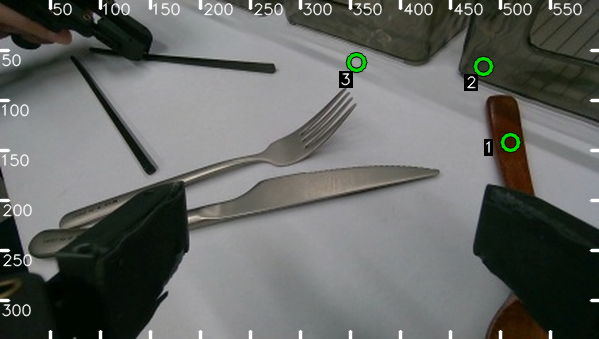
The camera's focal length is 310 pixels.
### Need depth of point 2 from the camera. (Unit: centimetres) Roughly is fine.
~19 cm

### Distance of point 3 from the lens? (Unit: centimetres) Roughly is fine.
~24 cm

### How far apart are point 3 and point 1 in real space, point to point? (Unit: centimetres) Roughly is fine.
~12 cm

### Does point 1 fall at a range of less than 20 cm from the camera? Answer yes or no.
Yes

